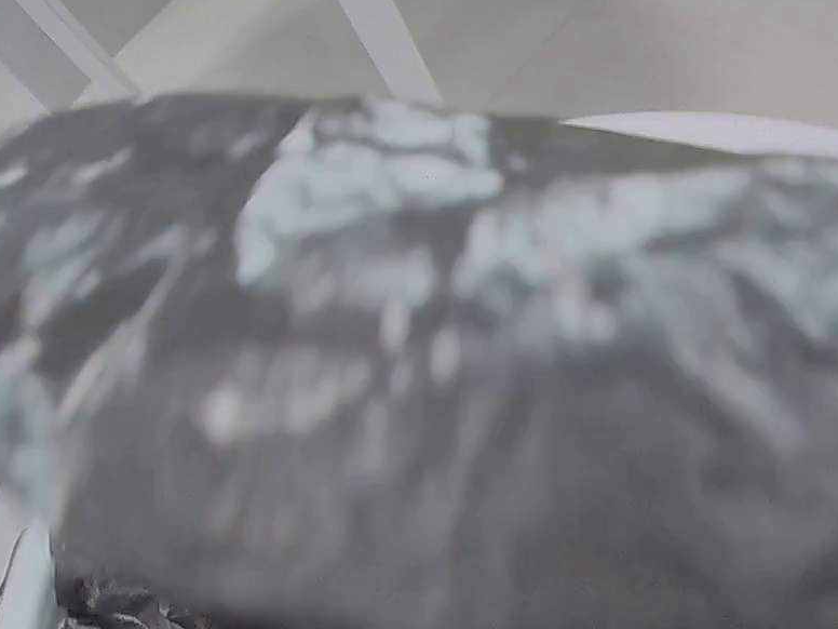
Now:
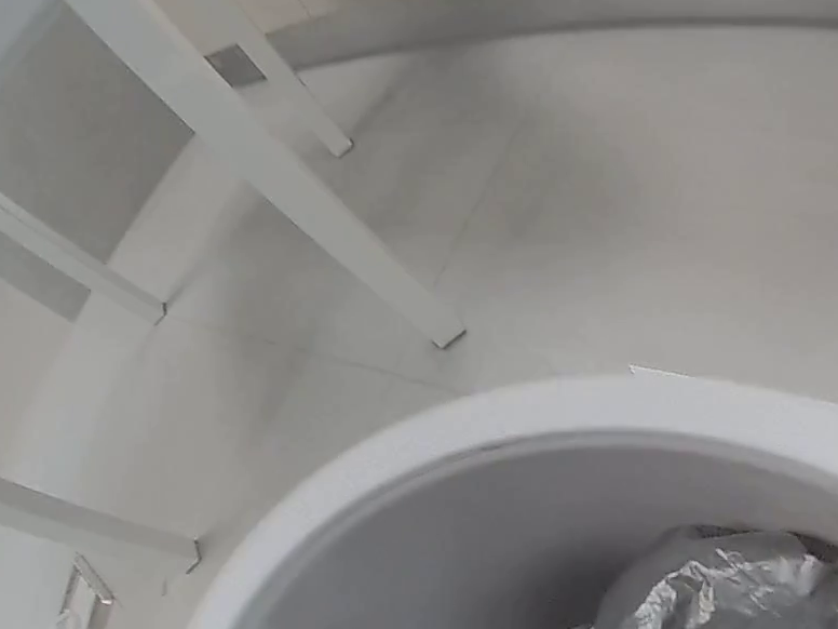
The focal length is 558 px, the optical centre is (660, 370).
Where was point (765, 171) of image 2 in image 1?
[831, 105]
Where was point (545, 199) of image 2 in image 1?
[598, 76]
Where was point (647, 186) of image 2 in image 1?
[707, 89]
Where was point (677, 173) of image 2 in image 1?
[741, 84]
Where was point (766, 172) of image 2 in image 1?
[832, 106]
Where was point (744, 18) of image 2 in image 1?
out of view
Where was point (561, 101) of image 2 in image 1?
out of view
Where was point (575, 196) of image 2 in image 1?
[629, 80]
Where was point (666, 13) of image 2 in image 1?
out of view
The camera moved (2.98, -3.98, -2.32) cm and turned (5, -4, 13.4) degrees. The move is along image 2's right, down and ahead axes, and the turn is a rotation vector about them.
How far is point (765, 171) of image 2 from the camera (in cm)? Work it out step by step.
Same point in image 1: (831, 105)
Lens distortion: too large to triangulate
Depth by eye ≈ 44.3 cm
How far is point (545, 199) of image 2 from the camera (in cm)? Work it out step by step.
Same point in image 1: (598, 76)
Lens distortion: too large to triangulate
Depth by eye ≈ 48.4 cm
